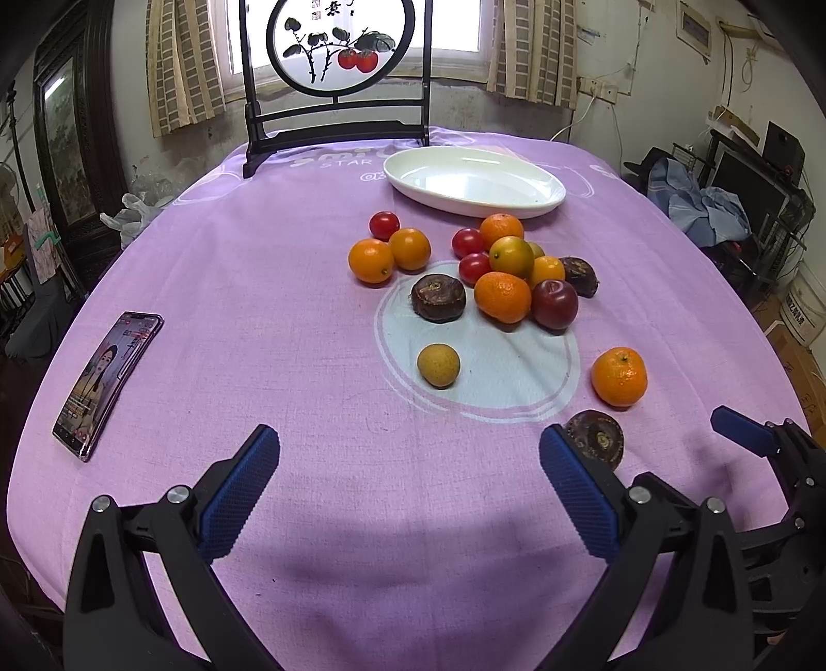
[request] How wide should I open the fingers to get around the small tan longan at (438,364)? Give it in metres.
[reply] About 0.028 metres.
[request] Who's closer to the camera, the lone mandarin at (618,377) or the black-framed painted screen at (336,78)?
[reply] The lone mandarin.
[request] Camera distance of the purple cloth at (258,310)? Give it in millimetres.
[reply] About 247 millimetres.
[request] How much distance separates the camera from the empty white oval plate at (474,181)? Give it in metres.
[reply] About 0.425 metres.
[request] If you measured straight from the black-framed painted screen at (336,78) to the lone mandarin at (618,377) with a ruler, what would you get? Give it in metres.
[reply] About 0.632 metres.
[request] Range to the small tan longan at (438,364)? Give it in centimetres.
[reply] About 19.1 centimetres.
